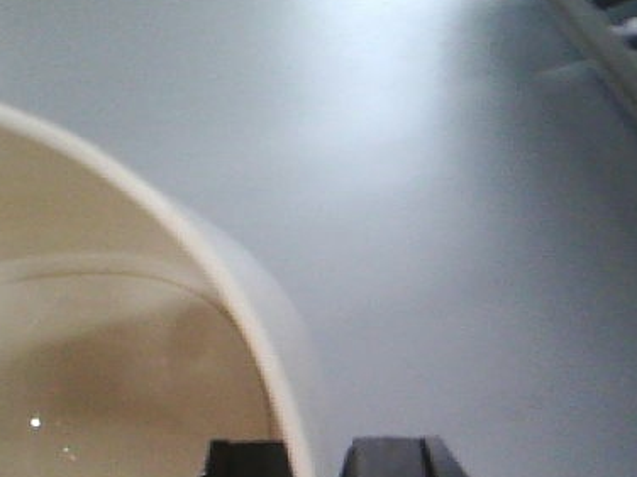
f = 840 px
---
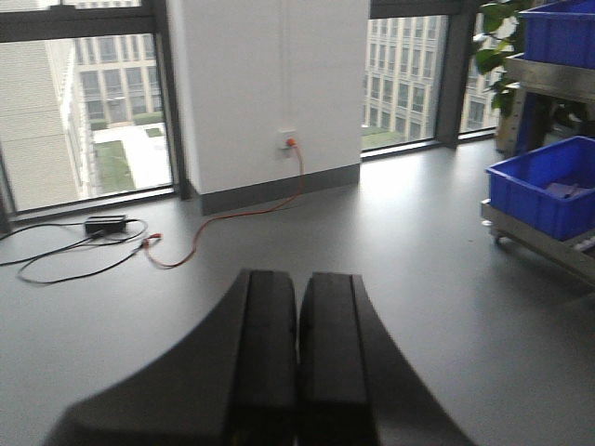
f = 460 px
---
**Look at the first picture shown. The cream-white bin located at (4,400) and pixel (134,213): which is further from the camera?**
The cream-white bin located at (4,400).

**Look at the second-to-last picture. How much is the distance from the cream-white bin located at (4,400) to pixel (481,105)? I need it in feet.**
Somewhere around 4.6 ft.

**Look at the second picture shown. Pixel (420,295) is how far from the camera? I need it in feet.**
The camera is 5.2 ft from pixel (420,295).

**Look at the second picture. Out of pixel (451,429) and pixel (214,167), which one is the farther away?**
The more distant is pixel (214,167).

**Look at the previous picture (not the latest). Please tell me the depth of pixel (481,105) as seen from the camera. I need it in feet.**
Approximately 5.0 ft.

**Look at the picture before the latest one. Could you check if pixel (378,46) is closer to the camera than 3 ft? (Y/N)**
N

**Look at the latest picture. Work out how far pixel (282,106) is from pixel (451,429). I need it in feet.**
Approximately 7.6 ft.

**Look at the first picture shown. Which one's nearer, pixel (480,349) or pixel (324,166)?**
Pixel (480,349) is nearer.

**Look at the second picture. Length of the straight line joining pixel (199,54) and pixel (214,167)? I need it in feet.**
They're about 1.8 ft apart.

